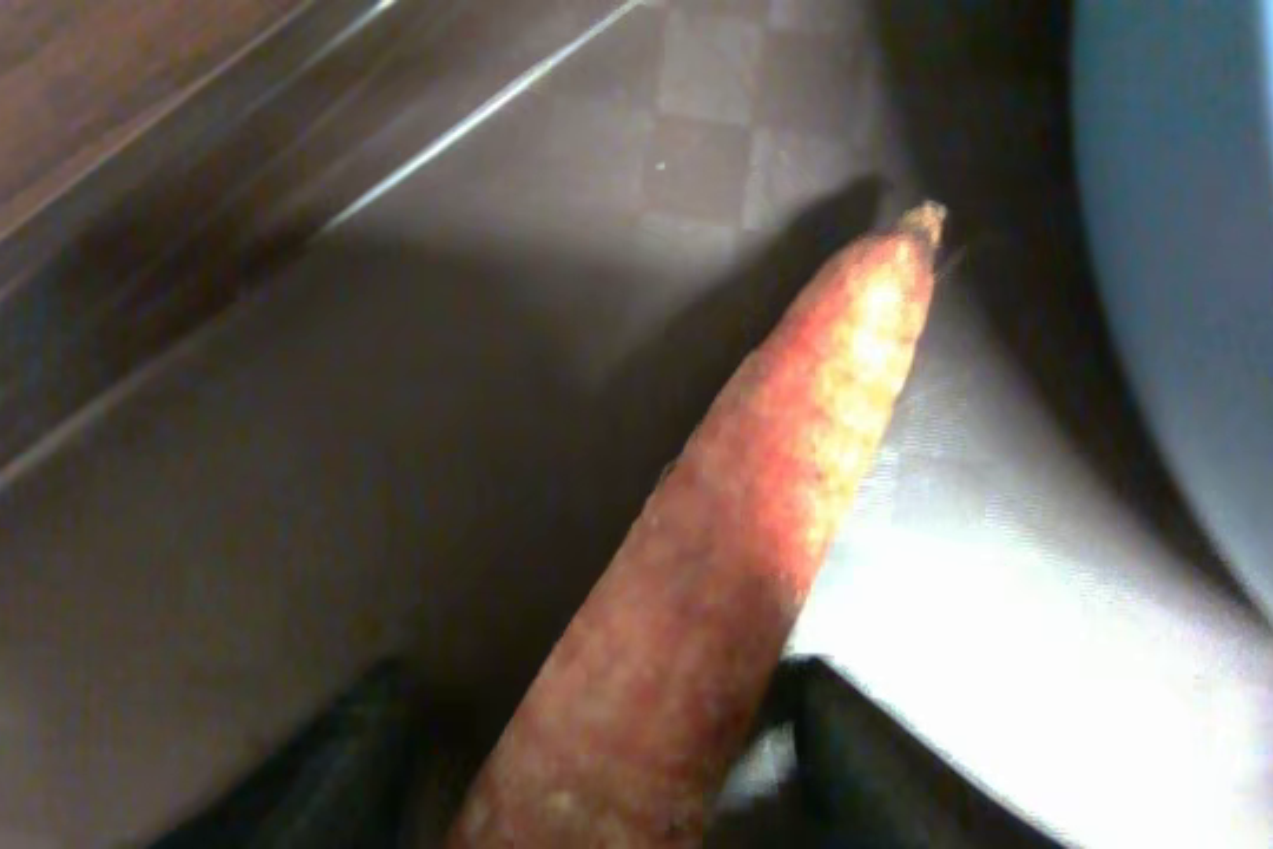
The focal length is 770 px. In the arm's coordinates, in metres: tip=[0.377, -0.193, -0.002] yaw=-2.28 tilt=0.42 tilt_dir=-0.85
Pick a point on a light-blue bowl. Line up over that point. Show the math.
Light-blue bowl: at (1205, 79)
Spot straight below the gripper: (587, 696)
Offset right in the picture ≈ 0.042 m
Offset up in the picture ≈ 0.061 m
Picture right, in the arm's axes = (cos(yaw), sin(yaw)) = (cos(-2.28), sin(-2.28)) = (-0.651, -0.759)
Picture up, in the arm's axes = (-sin(yaw), cos(yaw)) = (0.759, -0.651)
Move = offset right * picture right + offset up * picture up = 0.042 * (-0.651, -0.759) + 0.061 * (0.759, -0.651) = (0.019, -0.072) m
Target = tip + move = (0.377, -0.193) + (0.019, -0.072) = (0.396, -0.265) m
Distance to move = sqrt(0.019^2 + (-0.072)^2) = 0.074 m
Lined up already (within 0.02 m)? 0.074 >= 0.02, so no
